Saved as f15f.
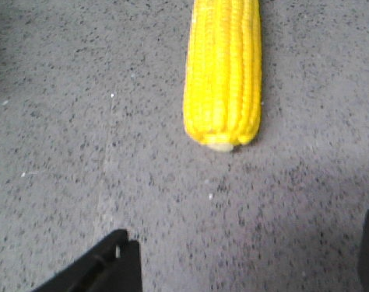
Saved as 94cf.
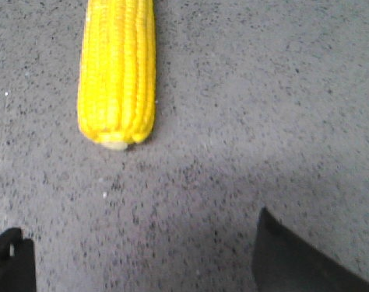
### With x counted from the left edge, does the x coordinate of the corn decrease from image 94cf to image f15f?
no

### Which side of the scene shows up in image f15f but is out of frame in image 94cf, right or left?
left

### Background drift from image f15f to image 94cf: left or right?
left

